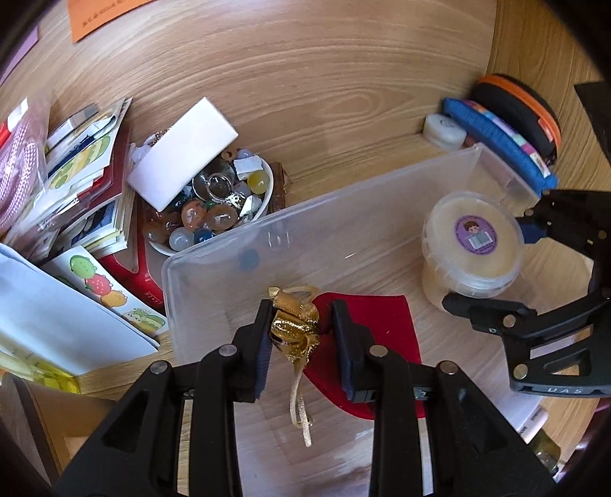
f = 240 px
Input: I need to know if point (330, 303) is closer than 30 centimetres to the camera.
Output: Yes
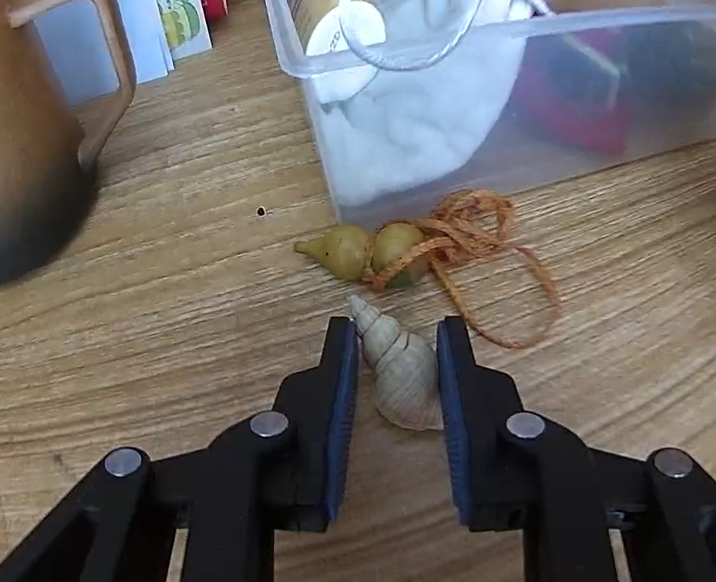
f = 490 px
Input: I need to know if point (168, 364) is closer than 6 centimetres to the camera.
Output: No
